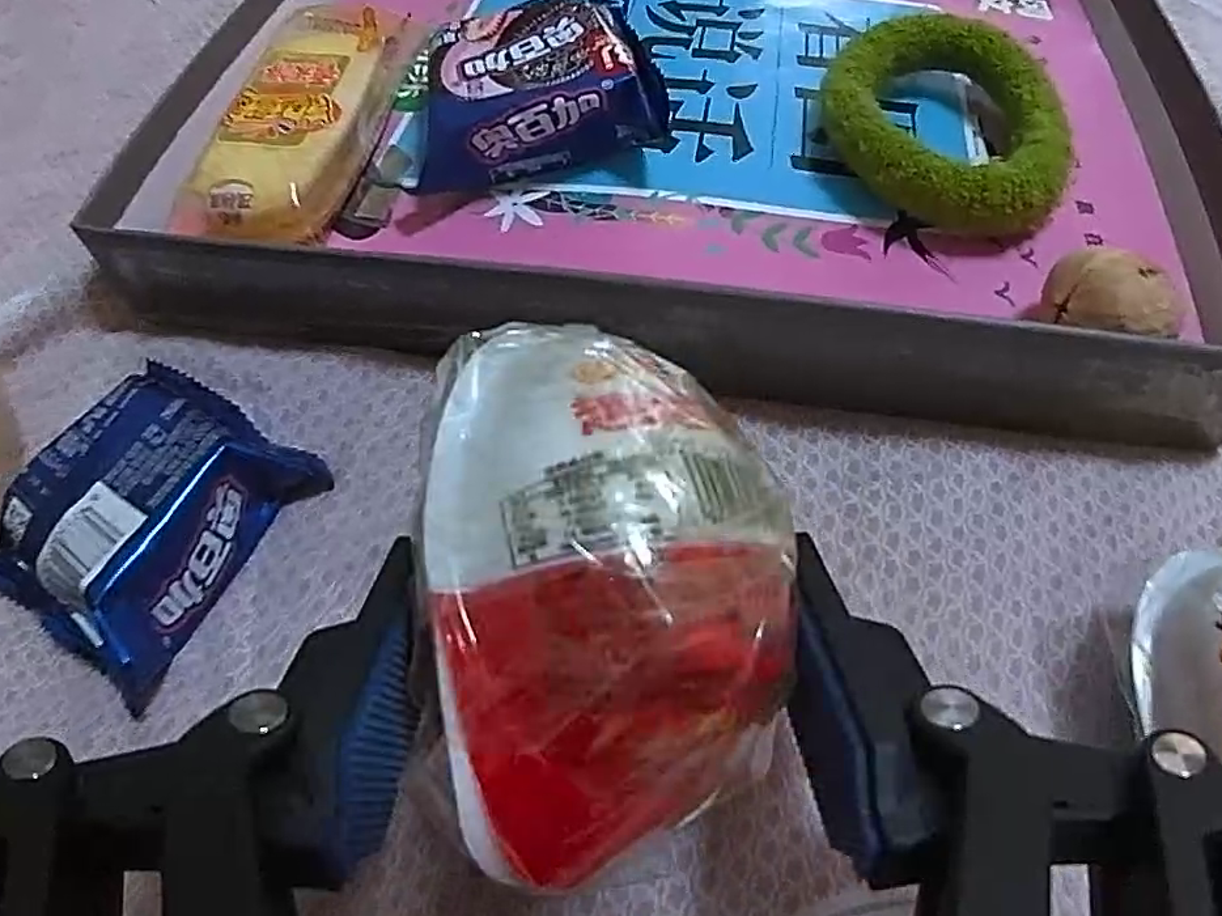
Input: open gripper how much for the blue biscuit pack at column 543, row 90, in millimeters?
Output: About 59 mm, judging by the image.
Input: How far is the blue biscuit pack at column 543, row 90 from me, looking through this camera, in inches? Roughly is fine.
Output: About 8 in.
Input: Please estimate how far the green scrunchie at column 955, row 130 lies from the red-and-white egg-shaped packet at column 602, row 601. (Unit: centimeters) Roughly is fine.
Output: Best guess: 19 cm.
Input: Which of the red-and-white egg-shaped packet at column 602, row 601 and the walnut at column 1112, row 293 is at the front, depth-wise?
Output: The red-and-white egg-shaped packet.
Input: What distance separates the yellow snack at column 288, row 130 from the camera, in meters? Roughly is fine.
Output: 0.19 m or so.
